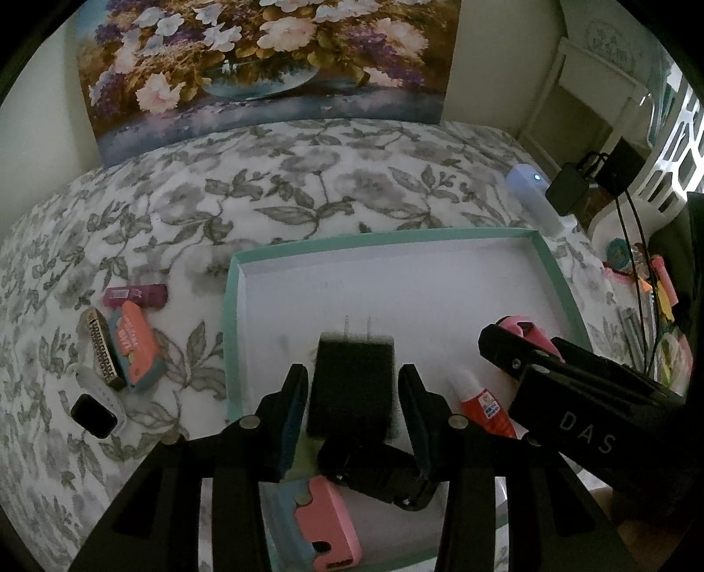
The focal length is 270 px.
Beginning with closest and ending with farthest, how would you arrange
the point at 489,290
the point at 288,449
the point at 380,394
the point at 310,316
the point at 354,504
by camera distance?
the point at 288,449 < the point at 380,394 < the point at 354,504 < the point at 310,316 < the point at 489,290

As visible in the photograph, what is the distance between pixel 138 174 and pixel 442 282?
16.91 inches

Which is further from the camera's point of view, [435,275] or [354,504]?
[435,275]

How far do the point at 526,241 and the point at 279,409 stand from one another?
282 millimetres

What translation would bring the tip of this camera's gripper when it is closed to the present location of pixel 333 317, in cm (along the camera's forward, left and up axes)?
(6.9, 1.2, 2.4)

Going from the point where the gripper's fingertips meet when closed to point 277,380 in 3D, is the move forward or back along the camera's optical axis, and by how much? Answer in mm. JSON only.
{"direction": "forward", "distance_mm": 45}

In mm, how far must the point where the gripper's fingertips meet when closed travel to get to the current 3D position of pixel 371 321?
74

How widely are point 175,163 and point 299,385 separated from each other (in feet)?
1.195

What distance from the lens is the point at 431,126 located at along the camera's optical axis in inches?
14.18

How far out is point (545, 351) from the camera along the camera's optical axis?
97 mm

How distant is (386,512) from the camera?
14.1cm

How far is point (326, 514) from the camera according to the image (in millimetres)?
123

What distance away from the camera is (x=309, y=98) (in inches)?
12.10

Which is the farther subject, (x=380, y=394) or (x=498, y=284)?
(x=498, y=284)

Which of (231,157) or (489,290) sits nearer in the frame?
(489,290)

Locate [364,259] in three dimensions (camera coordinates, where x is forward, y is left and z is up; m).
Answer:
(0.221, -0.011, 0.035)

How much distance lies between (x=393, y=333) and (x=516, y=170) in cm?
29.8

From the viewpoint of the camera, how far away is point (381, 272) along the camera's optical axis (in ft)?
0.718

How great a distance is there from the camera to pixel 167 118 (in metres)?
0.270

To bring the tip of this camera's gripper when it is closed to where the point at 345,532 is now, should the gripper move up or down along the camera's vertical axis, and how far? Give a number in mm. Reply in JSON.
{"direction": "down", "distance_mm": 102}

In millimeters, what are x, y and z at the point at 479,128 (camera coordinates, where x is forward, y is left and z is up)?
(387, -240, 324)

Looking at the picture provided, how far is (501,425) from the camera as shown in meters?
0.151

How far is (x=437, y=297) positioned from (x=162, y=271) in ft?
0.811

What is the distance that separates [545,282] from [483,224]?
0.307ft

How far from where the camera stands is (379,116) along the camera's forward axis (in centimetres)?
34.5

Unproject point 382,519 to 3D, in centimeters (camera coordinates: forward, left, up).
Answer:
(13.9, -2.1, -14.6)

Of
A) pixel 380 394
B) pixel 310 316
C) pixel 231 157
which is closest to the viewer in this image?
pixel 380 394
